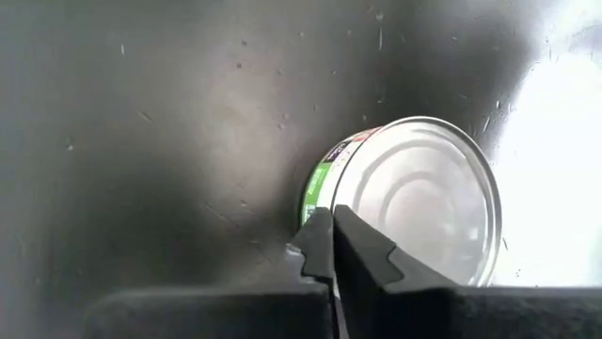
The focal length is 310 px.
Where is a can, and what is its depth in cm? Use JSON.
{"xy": [406, 172], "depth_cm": 12.3}
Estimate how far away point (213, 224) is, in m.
0.111
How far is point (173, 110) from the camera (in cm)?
10.6
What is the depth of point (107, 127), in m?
0.098
